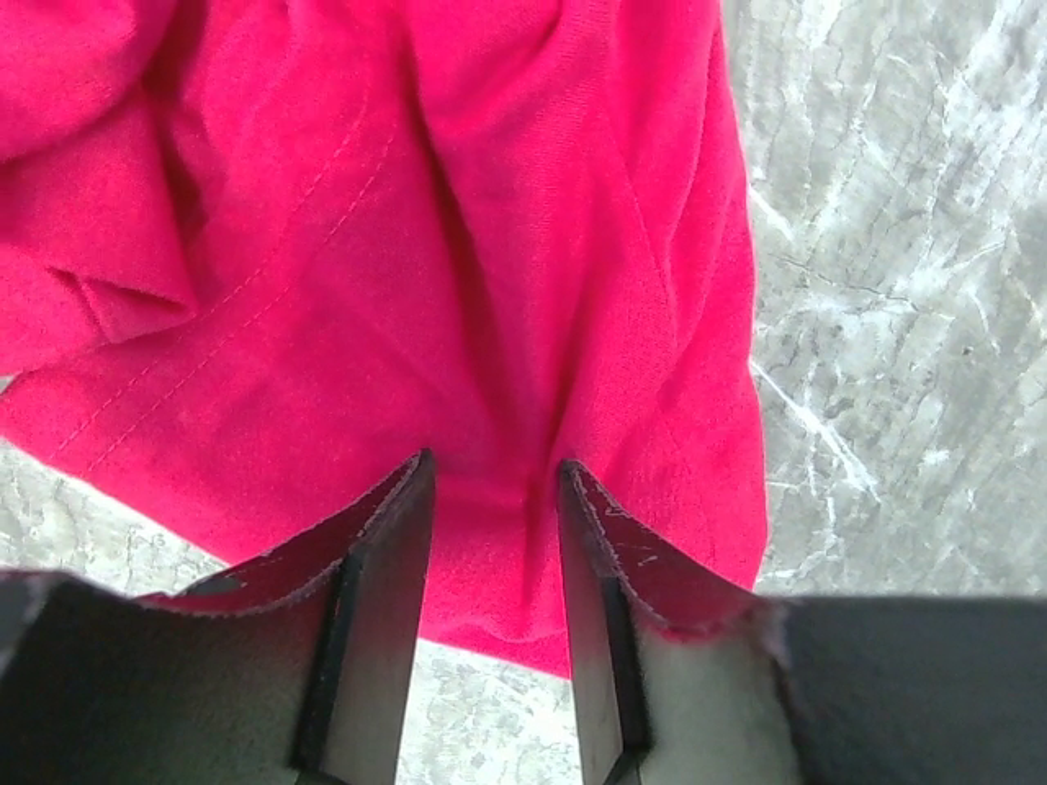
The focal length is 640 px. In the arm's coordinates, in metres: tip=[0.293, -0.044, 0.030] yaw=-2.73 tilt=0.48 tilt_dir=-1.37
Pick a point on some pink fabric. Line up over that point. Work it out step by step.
Pink fabric: at (321, 237)
Going straight down, the gripper lands at: (495, 467)
Offset right in the image ≈ -0.033 m
Offset up in the image ≈ 0.055 m
Image right, in the arm's axes = (cos(yaw), sin(yaw)) = (cos(-2.73), sin(-2.73)) = (-0.916, -0.400)
Image up, in the arm's axes = (-sin(yaw), cos(yaw)) = (0.400, -0.916)
Move = offset right × image right + offset up × image up = -0.033 × (-0.916, -0.400) + 0.055 × (0.400, -0.916) = (0.052, -0.037) m
Goal = tip + move = (0.293, -0.044) + (0.052, -0.037) = (0.345, -0.081) m
Length of the move = √(0.052² + (-0.037)²) = 0.064 m
Already lined up (within 0.02 m)? 0.064 ≥ 0.02, so no
